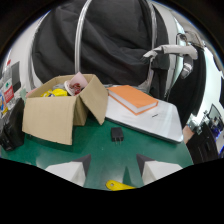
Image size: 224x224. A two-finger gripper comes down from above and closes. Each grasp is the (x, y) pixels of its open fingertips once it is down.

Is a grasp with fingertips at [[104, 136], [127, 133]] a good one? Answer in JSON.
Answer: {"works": true}

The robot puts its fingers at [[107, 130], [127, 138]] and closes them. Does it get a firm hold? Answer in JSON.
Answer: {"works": true}

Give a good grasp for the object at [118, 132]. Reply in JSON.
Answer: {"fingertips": [[107, 135], [125, 135]]}

